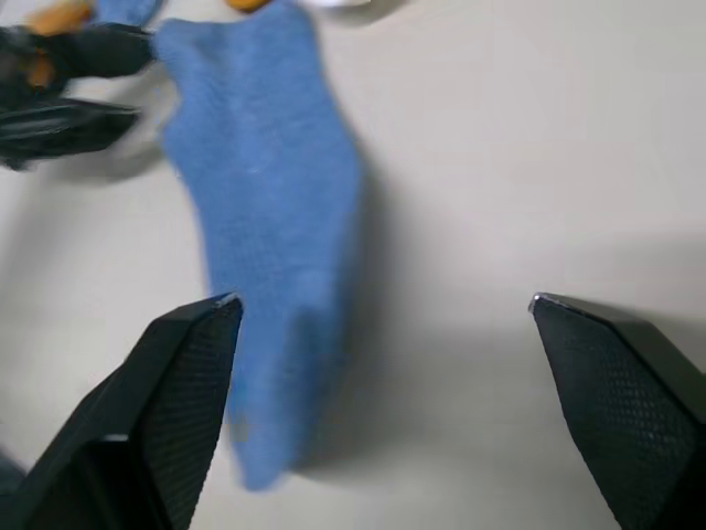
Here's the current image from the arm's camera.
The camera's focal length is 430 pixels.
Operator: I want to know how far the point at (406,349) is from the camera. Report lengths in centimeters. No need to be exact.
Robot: ~12 centimeters
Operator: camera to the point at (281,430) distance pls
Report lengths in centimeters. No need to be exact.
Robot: ~12 centimeters
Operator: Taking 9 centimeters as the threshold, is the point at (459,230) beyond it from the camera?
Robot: yes
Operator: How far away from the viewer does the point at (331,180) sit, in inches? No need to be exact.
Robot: ~6 inches
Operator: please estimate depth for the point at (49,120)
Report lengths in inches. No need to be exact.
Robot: ~8 inches
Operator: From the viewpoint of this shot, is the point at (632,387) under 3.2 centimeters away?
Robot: no
